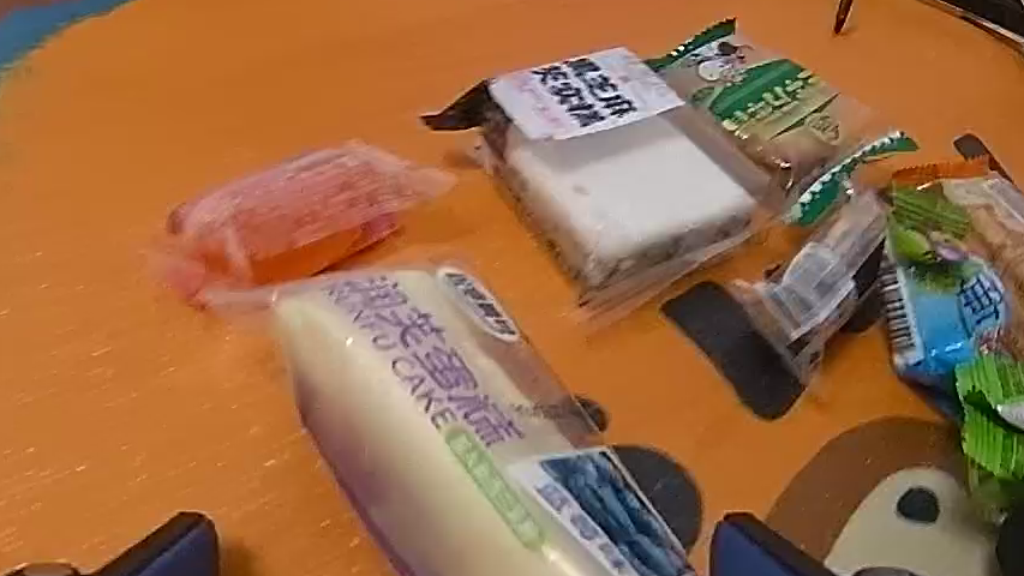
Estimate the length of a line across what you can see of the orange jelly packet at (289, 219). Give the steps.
True span ≈ 6.7 cm
Edge pixels: (170, 279), (409, 160)
Span in pixels = √((409 - 170)² + (279 - 160)²) = 267 px
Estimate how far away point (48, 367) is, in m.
0.19
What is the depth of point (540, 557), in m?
0.13
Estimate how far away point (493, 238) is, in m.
0.23
